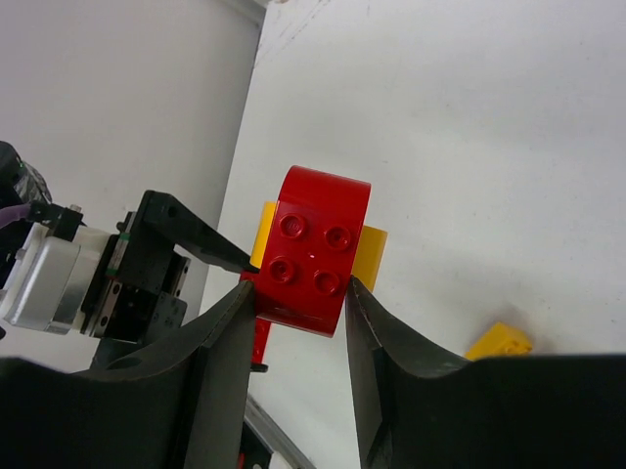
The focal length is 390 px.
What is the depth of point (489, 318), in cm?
37.1
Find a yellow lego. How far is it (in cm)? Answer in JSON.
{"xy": [503, 341], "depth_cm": 32.9}
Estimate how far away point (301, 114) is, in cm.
62.7
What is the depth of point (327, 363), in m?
0.531
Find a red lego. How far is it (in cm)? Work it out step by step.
Position in the image: (300, 280)
Opposite edges: (283, 323), (322, 173)
Apparent span = √((322 - 283)² + (323 - 173)²) = 155 px
Actual span ≈ 5.7 cm
Depth = focal length × actual span / apparent span = 390 × 5.7 / 155 = 14.3 cm
